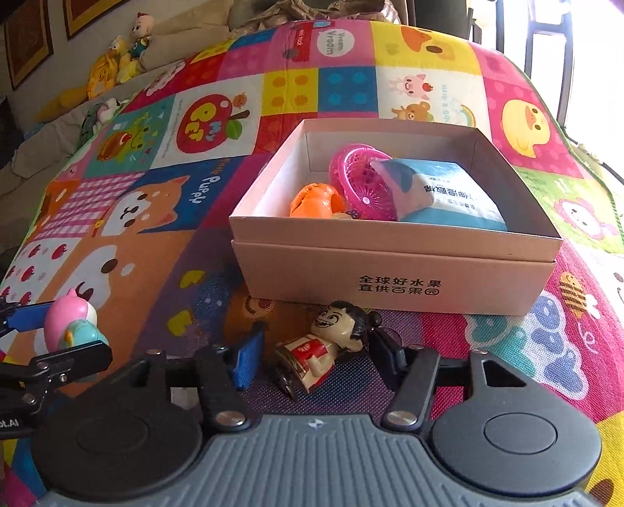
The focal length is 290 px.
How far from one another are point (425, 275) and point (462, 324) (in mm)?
50

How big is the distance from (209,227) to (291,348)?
19.6 centimetres

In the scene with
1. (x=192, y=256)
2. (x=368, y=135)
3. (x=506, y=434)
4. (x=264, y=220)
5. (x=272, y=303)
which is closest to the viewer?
(x=506, y=434)

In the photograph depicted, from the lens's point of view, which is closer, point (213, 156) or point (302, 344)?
point (302, 344)

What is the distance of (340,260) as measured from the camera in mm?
162

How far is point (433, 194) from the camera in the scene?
168 millimetres

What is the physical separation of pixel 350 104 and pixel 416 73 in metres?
0.14

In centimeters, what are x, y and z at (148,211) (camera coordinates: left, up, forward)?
(21.5, 6.8, 32.5)

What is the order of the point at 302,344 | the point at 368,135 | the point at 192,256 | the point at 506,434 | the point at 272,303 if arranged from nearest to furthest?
the point at 506,434, the point at 302,344, the point at 272,303, the point at 192,256, the point at 368,135

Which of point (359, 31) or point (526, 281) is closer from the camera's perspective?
point (526, 281)

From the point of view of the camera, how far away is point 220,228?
27.6cm

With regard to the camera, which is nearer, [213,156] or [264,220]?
[264,220]

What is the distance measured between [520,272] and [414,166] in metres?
0.11

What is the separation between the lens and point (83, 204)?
1.289 feet

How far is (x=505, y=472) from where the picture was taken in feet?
0.11

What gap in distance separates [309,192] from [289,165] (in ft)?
0.18

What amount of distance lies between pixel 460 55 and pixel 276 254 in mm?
535

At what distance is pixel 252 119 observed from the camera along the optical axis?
1.483 feet

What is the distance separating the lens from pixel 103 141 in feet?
1.61

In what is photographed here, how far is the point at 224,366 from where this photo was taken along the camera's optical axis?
0.08 metres

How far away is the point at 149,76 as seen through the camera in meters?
0.96

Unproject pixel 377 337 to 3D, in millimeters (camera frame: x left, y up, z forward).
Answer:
(-26, -30, 117)

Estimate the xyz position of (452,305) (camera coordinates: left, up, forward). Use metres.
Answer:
(-0.088, -0.026, 0.172)
